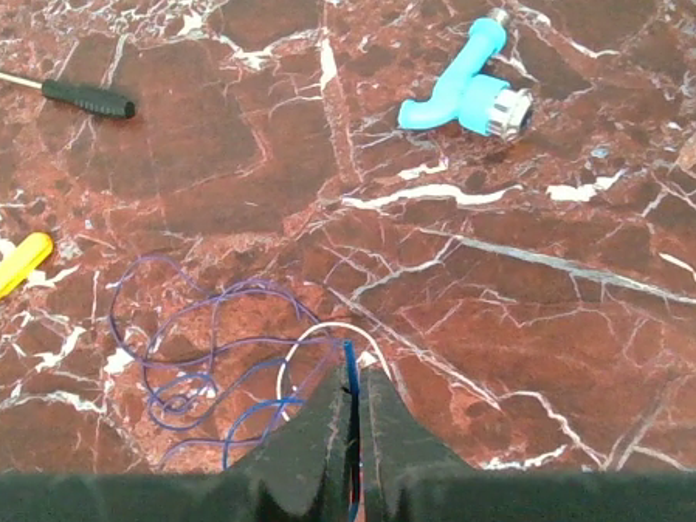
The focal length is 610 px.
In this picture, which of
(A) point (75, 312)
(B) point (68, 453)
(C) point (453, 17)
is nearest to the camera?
(B) point (68, 453)

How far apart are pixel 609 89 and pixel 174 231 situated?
0.331m

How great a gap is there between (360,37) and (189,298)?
23.5cm

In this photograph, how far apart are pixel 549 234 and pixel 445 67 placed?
0.149 metres

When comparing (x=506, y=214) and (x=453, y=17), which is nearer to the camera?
(x=506, y=214)

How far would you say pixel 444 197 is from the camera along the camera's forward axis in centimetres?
43.0

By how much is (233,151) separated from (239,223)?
2.28 inches

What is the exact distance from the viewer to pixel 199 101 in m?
0.475

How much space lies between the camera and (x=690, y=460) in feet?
1.188

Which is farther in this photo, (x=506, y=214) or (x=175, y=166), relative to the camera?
(x=175, y=166)

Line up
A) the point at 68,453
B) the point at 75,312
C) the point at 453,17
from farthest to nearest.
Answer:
the point at 453,17
the point at 75,312
the point at 68,453

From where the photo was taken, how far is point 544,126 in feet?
1.440

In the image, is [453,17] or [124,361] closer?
[124,361]

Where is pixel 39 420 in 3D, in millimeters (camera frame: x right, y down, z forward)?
(-211, 109, 412)

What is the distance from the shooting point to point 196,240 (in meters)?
0.440

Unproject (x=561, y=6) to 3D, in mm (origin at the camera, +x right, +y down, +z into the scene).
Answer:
(162, -191, 467)

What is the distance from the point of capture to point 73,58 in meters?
0.498

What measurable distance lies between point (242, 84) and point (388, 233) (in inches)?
6.50

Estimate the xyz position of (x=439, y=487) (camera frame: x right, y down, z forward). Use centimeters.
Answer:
(0.5, 1.3, 3.5)

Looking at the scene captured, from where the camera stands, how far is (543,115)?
44.1 centimetres

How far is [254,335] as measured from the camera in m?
0.414

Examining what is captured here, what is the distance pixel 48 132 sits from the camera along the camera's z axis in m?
0.480

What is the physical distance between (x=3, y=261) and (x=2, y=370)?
0.078m
